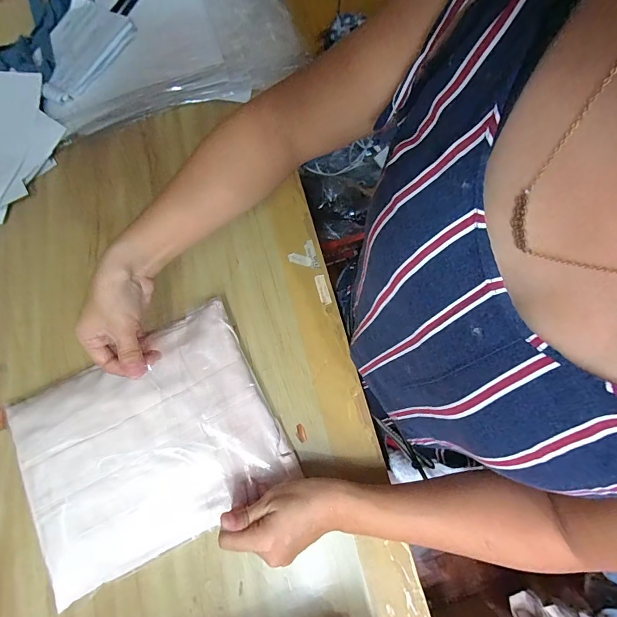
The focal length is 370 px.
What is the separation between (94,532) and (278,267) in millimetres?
329

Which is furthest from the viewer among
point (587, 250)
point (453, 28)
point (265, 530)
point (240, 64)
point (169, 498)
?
point (240, 64)

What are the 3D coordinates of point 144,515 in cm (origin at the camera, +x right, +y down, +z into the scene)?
(-15.8, 19.8, 34.5)

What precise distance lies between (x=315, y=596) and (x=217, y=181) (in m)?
0.398

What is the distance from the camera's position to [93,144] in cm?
48.8

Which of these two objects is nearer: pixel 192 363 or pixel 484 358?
pixel 484 358

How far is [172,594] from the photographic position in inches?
13.87

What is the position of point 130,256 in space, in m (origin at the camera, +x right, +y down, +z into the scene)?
(-0.152, -0.044, 0.309)

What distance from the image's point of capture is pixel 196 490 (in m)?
0.356

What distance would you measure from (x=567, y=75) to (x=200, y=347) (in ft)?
1.160

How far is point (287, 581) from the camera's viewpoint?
13.96 inches

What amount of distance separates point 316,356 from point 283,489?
0.143m

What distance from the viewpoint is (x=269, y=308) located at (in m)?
0.438

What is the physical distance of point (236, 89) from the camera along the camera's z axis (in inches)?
19.88

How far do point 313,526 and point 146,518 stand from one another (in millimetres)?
164

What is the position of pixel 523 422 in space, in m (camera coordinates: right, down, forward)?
(0.110, 0.058, 0.191)

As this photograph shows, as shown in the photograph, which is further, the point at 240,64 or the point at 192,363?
the point at 240,64

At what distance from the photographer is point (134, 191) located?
493 millimetres

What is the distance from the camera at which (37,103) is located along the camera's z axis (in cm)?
48.6

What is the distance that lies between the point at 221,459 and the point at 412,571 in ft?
0.702

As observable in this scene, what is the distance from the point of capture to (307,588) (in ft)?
1.153

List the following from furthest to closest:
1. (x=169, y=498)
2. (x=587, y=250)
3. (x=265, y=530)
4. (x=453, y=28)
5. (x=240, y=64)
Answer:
1. (x=240, y=64)
2. (x=169, y=498)
3. (x=265, y=530)
4. (x=453, y=28)
5. (x=587, y=250)

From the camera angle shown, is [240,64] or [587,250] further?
[240,64]
